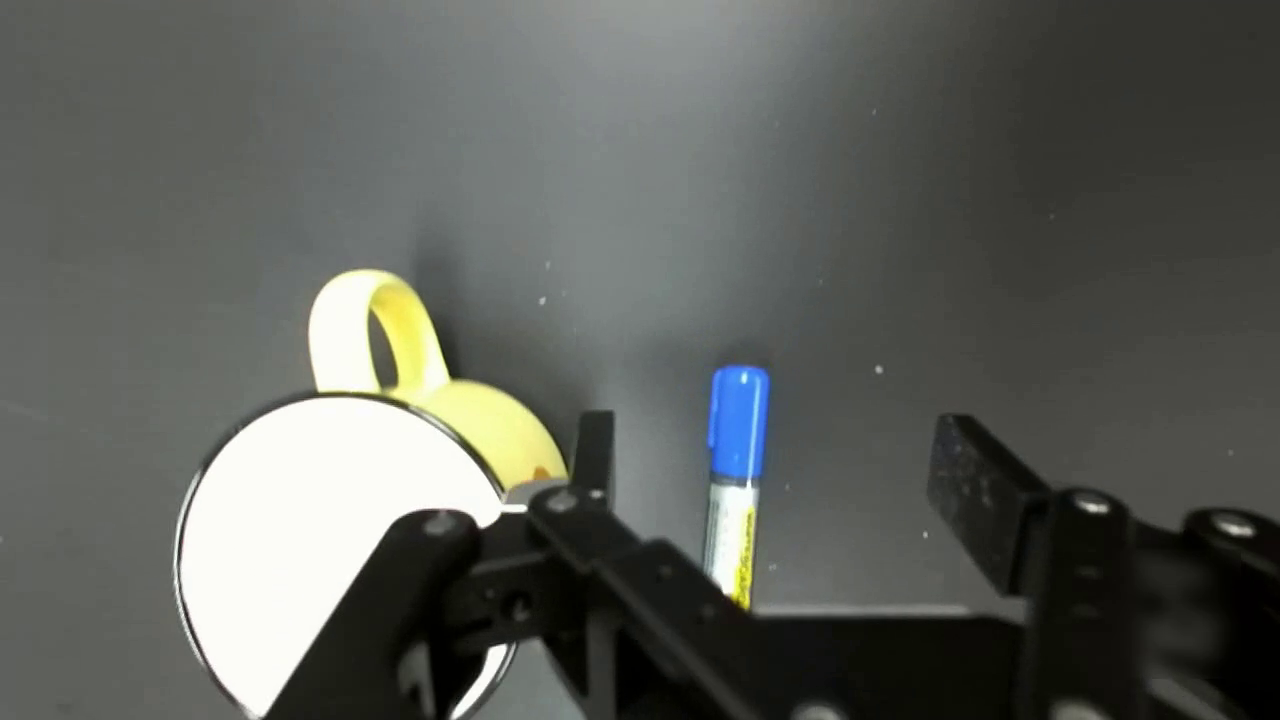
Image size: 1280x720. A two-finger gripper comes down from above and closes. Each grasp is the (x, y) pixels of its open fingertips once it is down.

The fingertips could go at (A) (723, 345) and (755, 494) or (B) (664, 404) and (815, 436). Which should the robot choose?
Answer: B

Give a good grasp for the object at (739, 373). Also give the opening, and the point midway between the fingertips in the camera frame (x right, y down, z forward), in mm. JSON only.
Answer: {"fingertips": [[724, 594], [767, 352]], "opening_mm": 90, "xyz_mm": [36, 40, 263]}

